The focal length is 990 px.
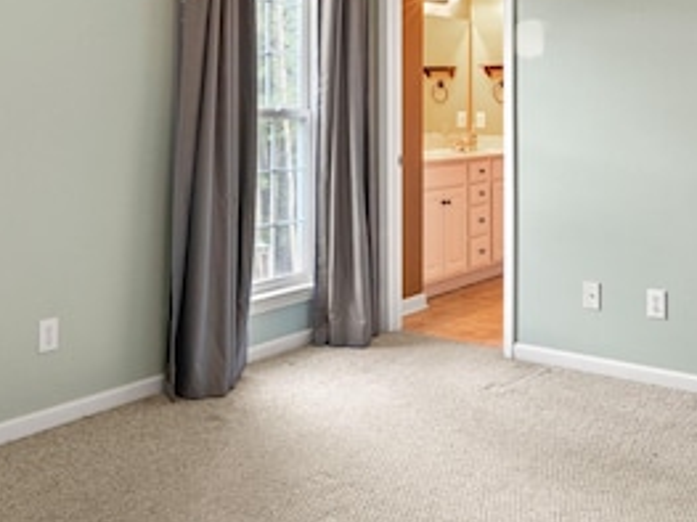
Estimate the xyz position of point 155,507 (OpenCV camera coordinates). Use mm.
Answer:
(-560, 711, 3041)

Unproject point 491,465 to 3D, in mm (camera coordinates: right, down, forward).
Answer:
(476, 663, 3320)

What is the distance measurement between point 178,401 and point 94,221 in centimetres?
79

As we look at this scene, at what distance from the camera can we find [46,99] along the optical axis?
3.56 meters

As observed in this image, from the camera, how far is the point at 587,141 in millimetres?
4220

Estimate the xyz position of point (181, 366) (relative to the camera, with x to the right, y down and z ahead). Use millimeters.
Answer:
(-660, 412, 4072)

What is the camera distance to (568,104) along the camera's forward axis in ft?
14.0

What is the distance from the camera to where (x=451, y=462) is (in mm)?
3350

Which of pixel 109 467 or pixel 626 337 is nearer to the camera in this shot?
pixel 109 467

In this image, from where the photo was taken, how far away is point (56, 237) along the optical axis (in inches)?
145

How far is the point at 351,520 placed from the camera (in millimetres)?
2918

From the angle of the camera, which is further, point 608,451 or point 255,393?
point 255,393

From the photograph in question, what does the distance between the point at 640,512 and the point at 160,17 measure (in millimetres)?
2545

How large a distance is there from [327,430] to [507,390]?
2.83 feet

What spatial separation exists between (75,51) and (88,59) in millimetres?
67

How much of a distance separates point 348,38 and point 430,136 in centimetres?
248

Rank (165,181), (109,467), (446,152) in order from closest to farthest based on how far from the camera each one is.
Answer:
(109,467)
(165,181)
(446,152)

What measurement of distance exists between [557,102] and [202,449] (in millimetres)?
2107

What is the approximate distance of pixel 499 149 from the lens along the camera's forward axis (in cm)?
696

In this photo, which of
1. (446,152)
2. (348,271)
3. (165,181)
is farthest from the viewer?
(446,152)

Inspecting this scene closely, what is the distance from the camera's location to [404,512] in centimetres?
297

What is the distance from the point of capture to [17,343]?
3.63 m
